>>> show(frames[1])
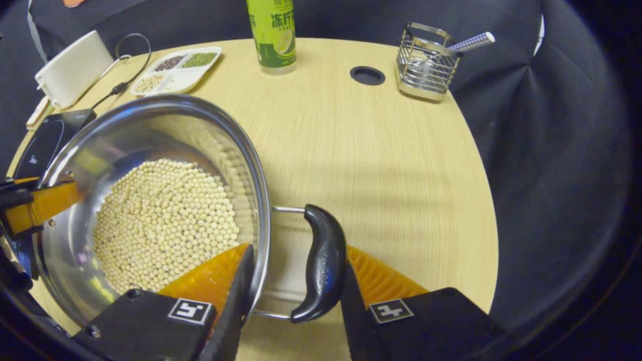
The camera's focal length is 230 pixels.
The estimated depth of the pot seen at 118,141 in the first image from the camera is 16.8 centimetres.
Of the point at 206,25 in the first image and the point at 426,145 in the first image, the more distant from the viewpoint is the point at 206,25 in the first image.
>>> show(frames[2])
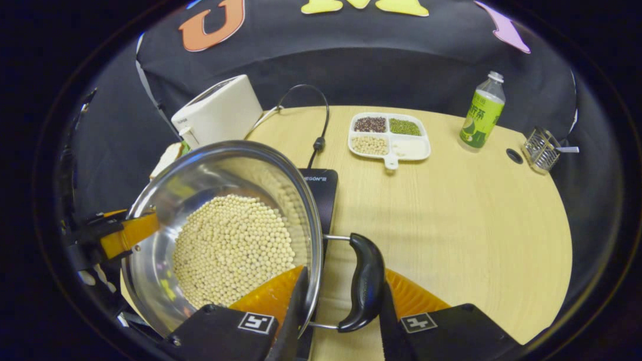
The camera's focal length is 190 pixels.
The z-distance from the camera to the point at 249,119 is 45.0 centimetres.
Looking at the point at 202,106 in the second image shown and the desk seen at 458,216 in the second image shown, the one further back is the point at 202,106 in the second image shown.
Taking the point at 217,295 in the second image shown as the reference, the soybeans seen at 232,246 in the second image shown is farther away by 4.5 centimetres.
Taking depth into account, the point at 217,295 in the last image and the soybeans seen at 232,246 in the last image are 7.0 centimetres apart.
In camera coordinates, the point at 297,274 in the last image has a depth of 11.9 centimetres.
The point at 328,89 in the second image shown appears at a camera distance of 53.9 centimetres.
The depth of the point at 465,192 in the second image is 25.4 centimetres.
